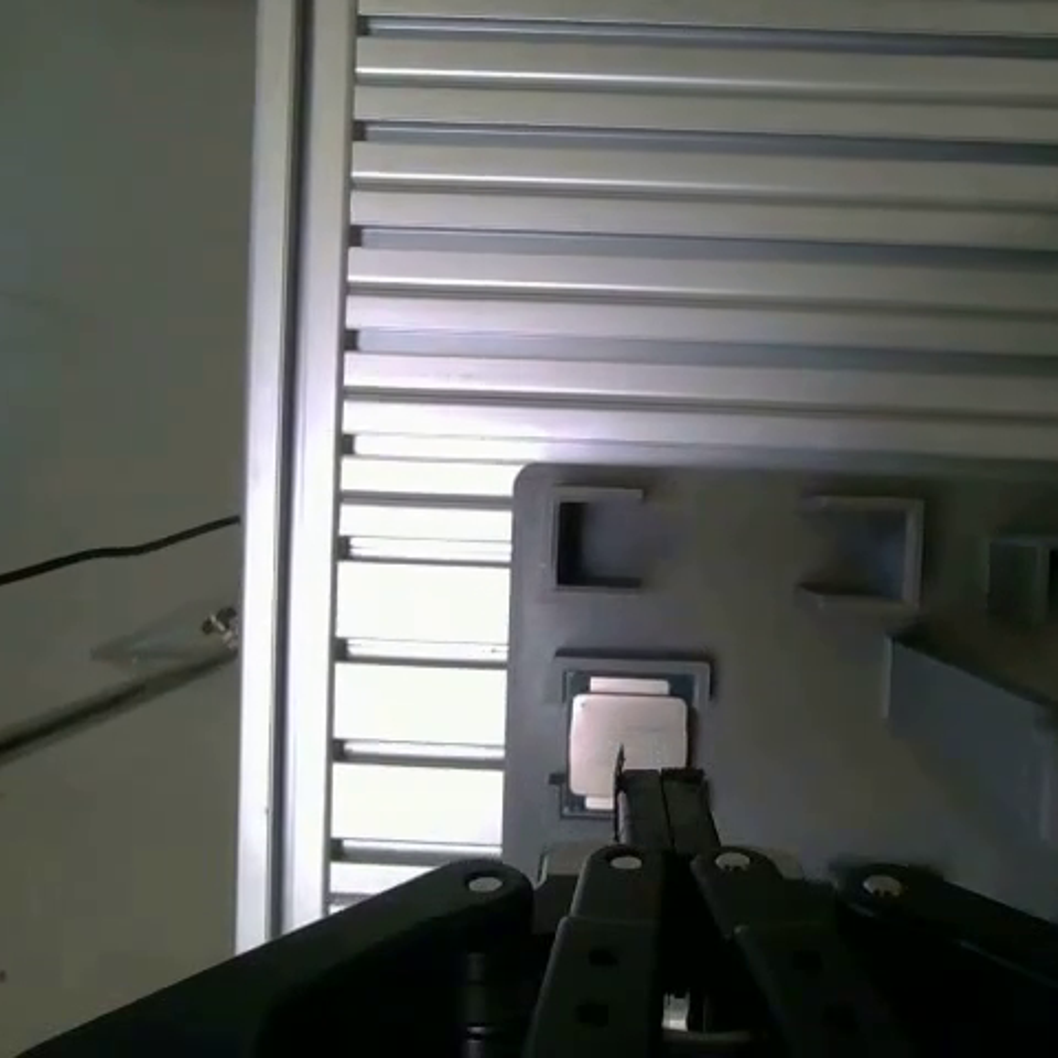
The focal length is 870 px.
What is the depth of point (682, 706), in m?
0.316
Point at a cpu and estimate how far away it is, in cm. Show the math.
Pixel: (627, 737)
Endpoints: (567, 745), (688, 745)
Apparent span = 688 - 567 = 121 px
True span ≈ 4.4 cm
Depth = focal length · true span / apparent span = 870 · 4.4 / 121 = 31.6 cm
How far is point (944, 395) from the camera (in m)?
0.330
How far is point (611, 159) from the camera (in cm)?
32.9
